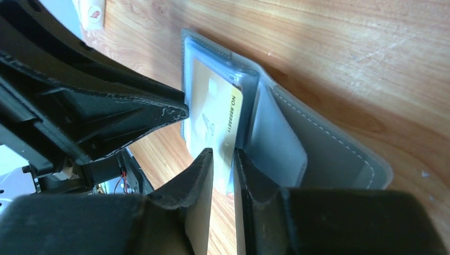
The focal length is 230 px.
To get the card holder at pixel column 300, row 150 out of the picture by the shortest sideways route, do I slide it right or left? Right.
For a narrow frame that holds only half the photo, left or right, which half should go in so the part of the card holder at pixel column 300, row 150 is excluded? Left.
